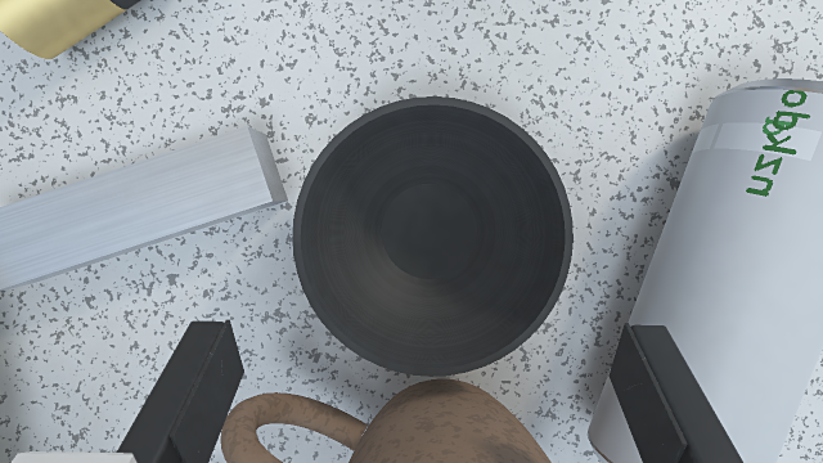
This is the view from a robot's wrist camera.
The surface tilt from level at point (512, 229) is 42 deg.
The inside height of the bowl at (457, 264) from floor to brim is 1.4in.
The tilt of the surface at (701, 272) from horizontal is 54 deg.
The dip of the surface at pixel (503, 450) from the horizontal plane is 89 deg.
